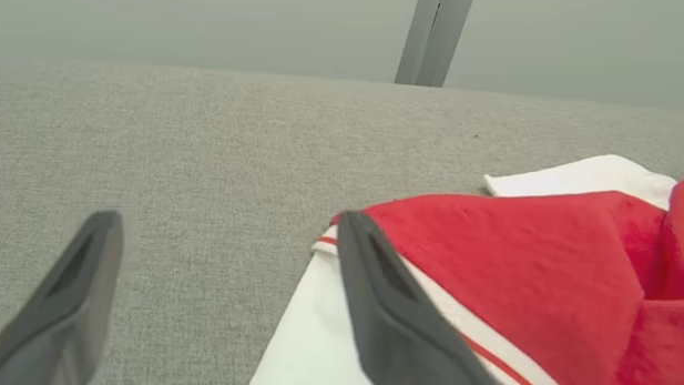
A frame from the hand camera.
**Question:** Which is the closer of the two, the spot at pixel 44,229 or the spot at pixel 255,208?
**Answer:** spot at pixel 44,229

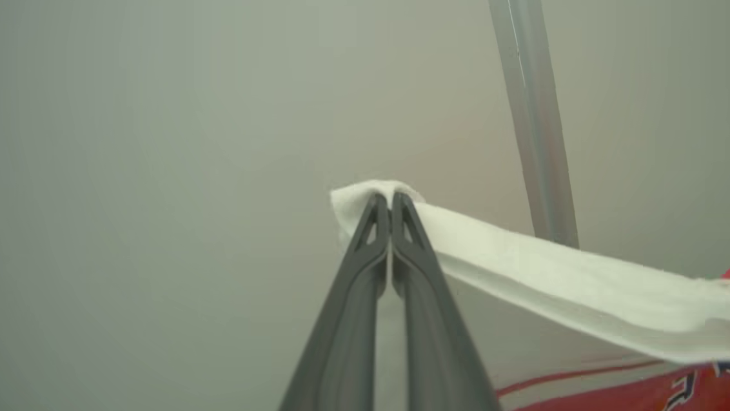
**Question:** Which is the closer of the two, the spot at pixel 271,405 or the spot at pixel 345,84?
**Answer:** spot at pixel 345,84

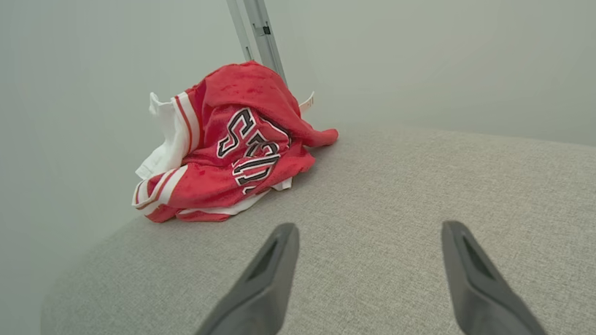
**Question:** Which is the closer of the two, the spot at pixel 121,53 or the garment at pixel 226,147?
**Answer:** garment at pixel 226,147

